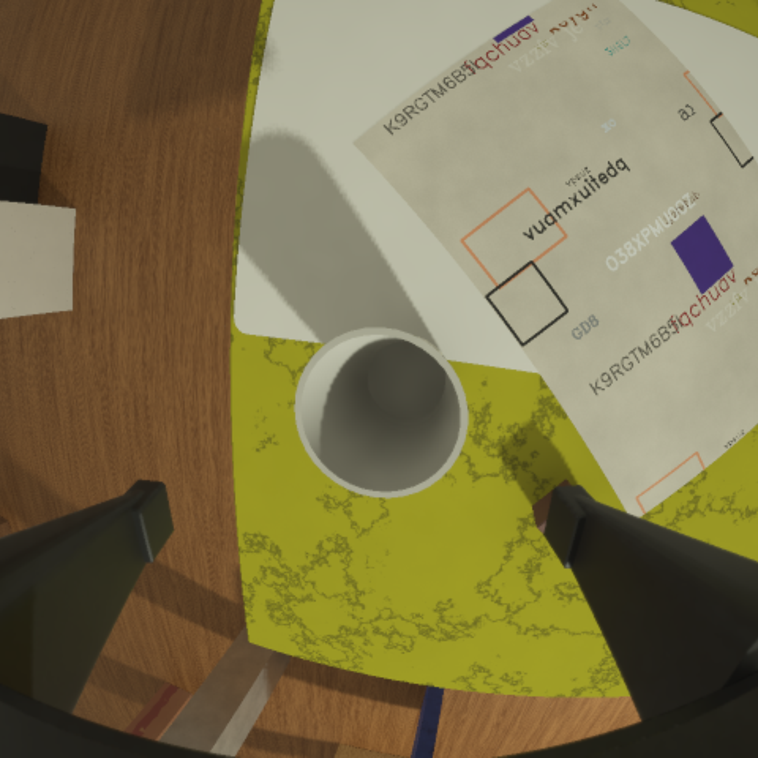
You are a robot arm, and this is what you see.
What direction, left or right, puts the gripper in line with the sheet of paper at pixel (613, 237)? Answer: Right
Fingertips: closer than 7 centimetres to the cup? Reply YES or NO. Answer: NO
State the gripper-frame displacement from the fingertips to the spot at pixel (430, 299). Answer: 4 centimetres to the right, 4 centimetres up, 15 centimetres forward
